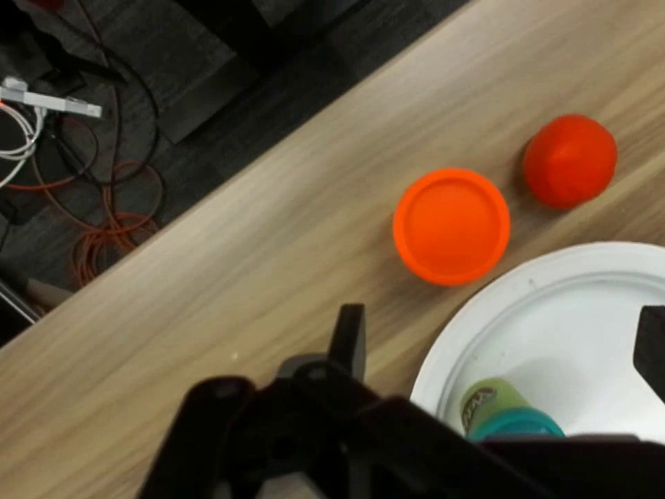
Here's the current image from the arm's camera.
> For a 0.082 m opening, is the lid at (451, 212) narrow enough?
yes
> How far from the lid at (451, 212) is the white plate at (541, 331)? [m]
approximately 0.11 m
